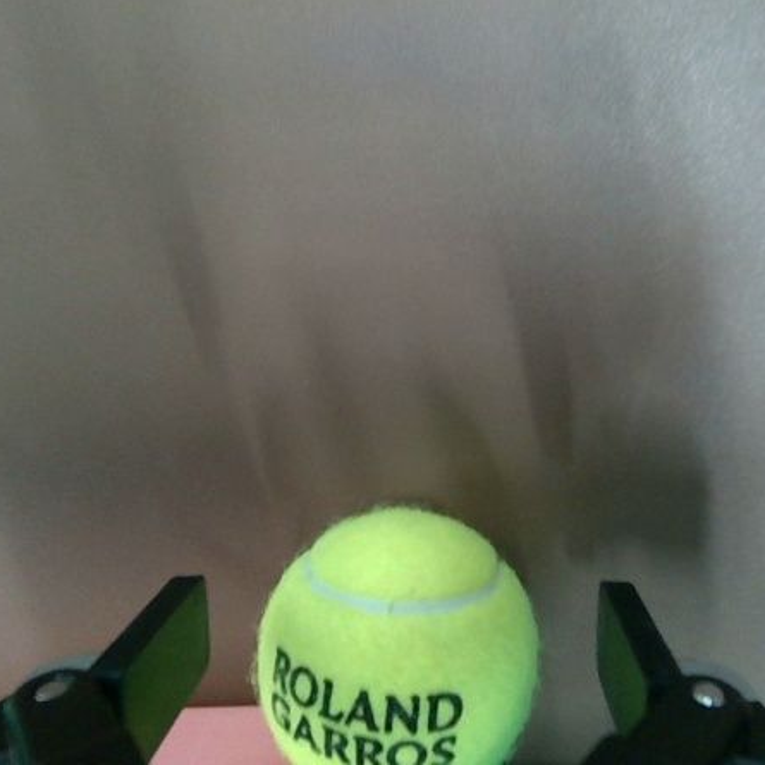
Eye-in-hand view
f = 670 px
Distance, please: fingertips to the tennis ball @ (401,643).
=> Approximately 2.9 centimetres.
